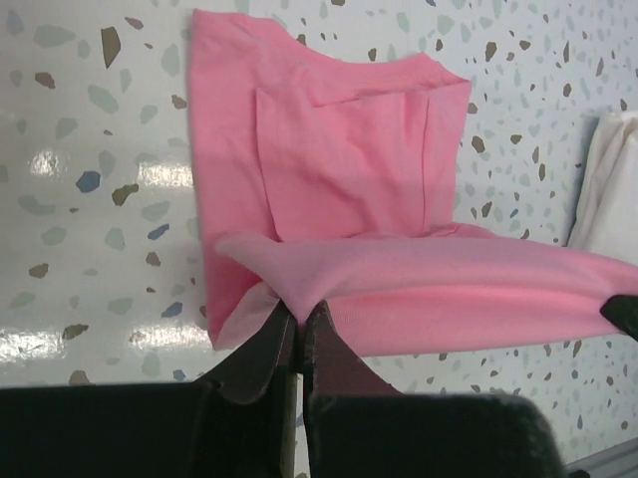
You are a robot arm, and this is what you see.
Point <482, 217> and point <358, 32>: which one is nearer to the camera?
point <358, 32>
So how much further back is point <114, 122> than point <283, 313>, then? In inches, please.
5.3
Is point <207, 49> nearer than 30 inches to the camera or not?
yes
